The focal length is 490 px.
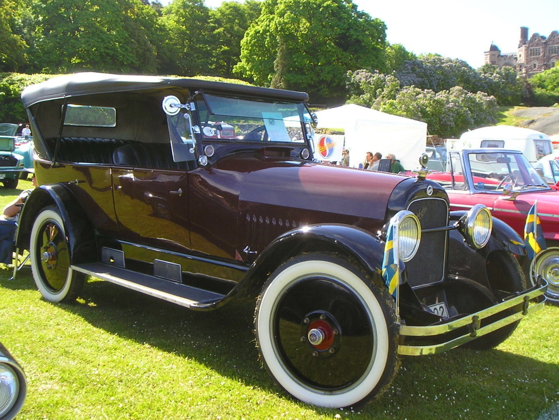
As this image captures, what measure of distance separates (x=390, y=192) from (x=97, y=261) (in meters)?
3.05

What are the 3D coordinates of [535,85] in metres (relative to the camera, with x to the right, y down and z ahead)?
(35.91, -17.45, 68.19)

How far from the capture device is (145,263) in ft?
14.6

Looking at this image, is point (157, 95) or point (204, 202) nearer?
point (204, 202)

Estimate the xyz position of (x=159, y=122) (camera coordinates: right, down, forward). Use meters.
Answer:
(-1.31, -0.95, 5.29)

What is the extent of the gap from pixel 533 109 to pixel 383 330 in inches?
2181

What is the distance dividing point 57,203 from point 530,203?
17.9 feet

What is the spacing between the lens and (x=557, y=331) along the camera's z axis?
4.69 metres

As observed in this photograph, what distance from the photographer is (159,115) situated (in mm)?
5227

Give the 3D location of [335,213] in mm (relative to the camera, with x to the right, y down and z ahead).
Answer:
(383, 24, 3342)

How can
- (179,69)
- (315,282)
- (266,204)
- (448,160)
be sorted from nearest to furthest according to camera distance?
(315,282)
(266,204)
(448,160)
(179,69)

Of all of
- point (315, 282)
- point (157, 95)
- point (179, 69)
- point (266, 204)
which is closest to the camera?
point (315, 282)

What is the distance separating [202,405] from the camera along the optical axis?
3002 millimetres

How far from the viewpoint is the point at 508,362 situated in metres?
3.86

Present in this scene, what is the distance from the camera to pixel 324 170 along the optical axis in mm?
3688

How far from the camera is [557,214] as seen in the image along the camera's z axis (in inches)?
231

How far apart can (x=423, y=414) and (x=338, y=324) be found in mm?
775

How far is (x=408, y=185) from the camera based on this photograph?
331 cm

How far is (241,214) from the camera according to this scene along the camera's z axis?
3.72m

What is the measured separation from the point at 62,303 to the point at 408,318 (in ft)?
11.6

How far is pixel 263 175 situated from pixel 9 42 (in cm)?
3990

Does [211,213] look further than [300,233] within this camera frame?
Yes

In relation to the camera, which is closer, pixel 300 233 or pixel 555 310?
pixel 300 233
